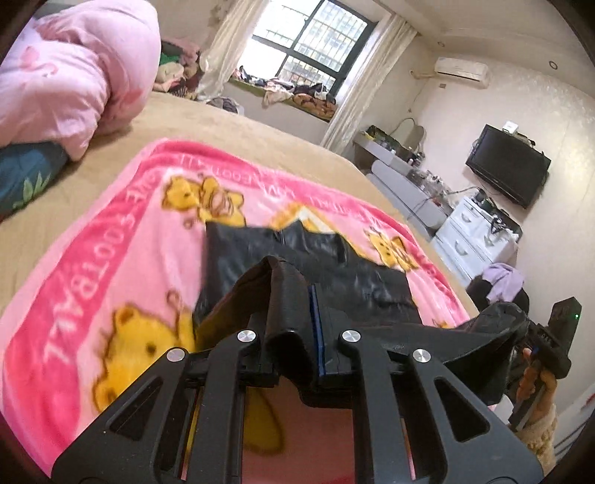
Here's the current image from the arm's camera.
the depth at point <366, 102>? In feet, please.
8.1 ft
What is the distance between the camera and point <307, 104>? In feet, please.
8.3 ft
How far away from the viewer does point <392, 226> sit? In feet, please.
2.8 ft
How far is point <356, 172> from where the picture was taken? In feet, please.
5.2 ft
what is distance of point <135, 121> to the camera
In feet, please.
2.2 ft
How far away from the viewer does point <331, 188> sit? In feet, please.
2.9 ft
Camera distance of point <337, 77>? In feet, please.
9.5 ft
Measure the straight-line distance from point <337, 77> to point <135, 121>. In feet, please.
10.6 ft
